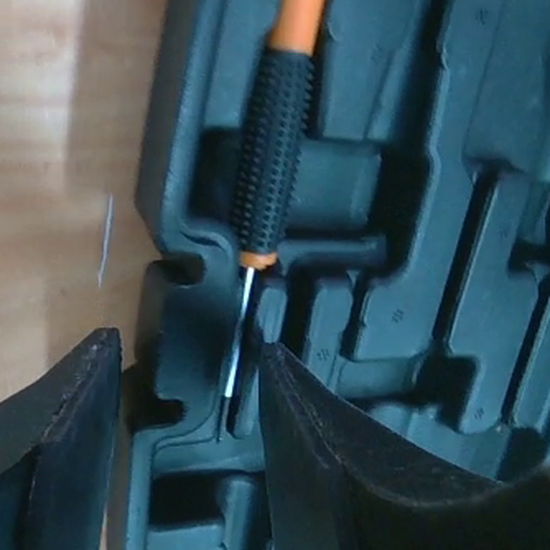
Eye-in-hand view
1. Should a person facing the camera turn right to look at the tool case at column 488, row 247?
no
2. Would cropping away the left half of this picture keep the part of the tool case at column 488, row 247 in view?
yes
